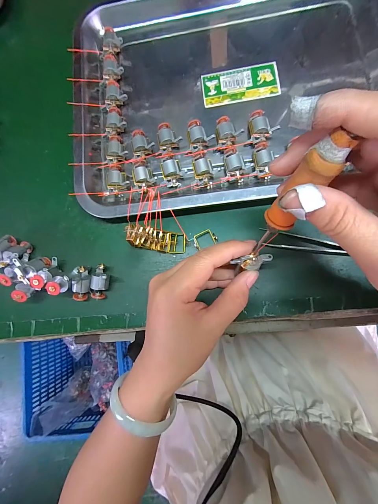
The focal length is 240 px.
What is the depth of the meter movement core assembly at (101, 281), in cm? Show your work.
Opposite edges: (102, 263), (98, 299)
Real size: about 3.5 cm
Size in pixels = sqrt((102 - 98)^2 + (299 - 263)^2) = 36 px
Distance = focal length * real size / size in pixels = 240 * 3.5 / 36 = 23.3 cm
